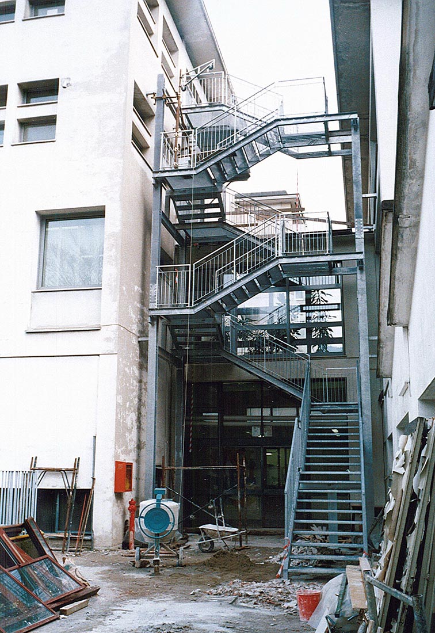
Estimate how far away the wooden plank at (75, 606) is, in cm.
780.9
